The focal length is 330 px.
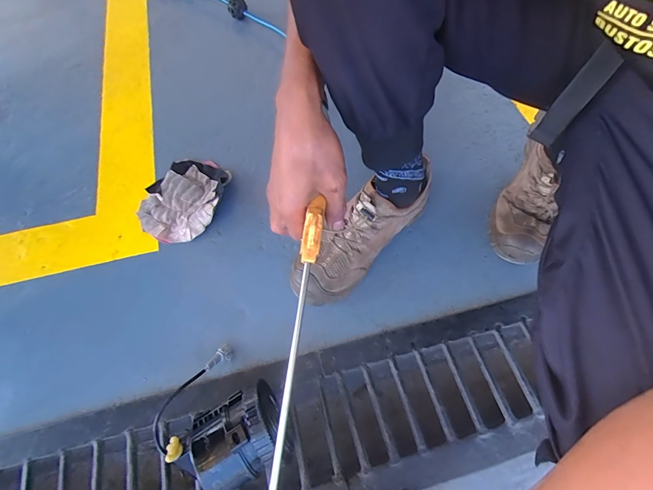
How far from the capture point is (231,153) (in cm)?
69.2

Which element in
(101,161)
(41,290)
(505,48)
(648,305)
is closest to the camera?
(648,305)

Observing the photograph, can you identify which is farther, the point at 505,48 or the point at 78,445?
the point at 78,445

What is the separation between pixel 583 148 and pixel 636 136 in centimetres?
4.0

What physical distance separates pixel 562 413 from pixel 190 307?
480 mm

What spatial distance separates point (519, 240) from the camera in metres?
0.53

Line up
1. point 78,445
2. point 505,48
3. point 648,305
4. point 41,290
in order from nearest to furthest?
1. point 648,305
2. point 505,48
3. point 78,445
4. point 41,290

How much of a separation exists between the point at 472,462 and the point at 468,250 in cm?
31.0

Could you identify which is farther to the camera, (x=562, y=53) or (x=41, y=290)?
(x=41, y=290)

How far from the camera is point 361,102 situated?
0.32 meters

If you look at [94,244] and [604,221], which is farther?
[94,244]

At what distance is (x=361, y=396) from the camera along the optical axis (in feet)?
1.90

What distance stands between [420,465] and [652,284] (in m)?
0.33

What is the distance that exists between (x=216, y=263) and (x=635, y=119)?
0.54 meters

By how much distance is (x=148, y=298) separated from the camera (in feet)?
1.76

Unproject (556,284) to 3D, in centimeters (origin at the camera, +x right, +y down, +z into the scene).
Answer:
(21.0, 3.6, 30.6)

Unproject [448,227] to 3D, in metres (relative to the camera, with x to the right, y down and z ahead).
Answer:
(0.215, -0.031, 0.590)

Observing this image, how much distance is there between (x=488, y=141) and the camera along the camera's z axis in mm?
680

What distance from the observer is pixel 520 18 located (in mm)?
281

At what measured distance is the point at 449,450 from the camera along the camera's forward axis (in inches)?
17.26

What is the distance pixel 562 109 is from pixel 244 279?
46.8 cm

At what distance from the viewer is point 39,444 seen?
44.4 cm

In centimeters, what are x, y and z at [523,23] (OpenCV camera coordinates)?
(16.9, -19.0, 28.8)
